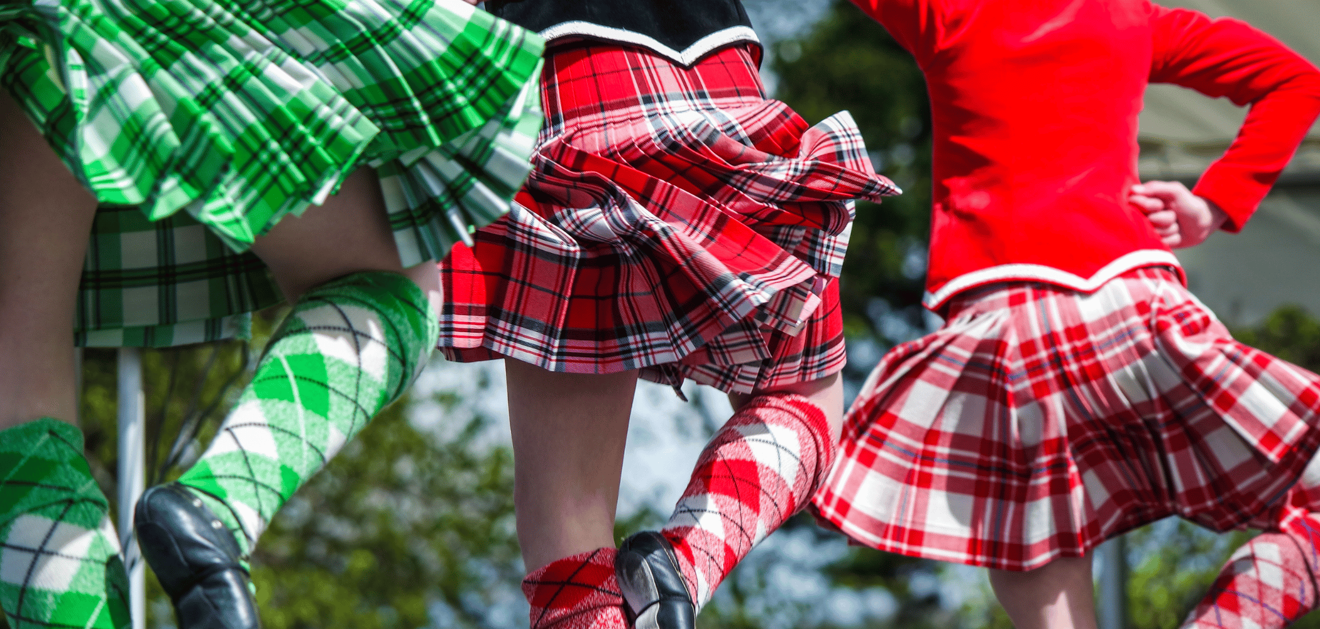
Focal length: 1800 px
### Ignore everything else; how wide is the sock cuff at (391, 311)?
Maybe 0.12 meters.

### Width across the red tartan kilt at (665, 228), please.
Looks like 0.51 meters.

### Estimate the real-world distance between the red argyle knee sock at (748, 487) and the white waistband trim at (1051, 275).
I'd say 0.63 meters.

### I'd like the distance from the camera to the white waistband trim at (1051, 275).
Its depth is about 2.45 meters.

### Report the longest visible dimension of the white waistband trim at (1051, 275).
0.35 meters end to end.

